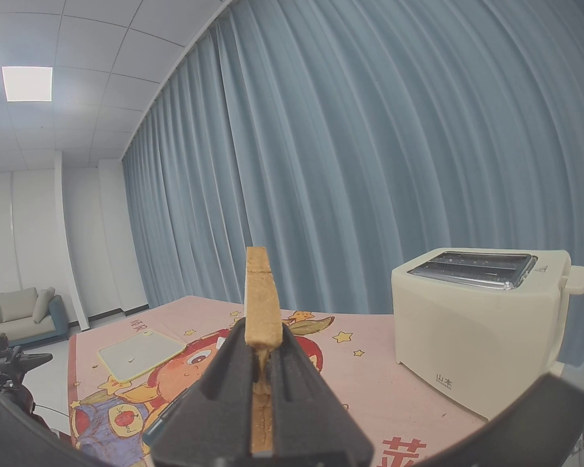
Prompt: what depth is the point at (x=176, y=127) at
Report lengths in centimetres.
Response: That's 169.4 cm.

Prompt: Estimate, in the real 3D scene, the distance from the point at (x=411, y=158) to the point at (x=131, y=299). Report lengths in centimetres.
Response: That's roughly 427.1 cm.

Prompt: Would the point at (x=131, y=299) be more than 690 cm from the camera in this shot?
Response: no

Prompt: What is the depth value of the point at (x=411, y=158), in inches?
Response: Somewhere near 31.0 in.

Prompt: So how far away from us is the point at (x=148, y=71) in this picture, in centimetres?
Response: Somewhere near 147.2 cm.

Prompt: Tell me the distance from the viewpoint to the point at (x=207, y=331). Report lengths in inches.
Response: Depth: 21.3 in.

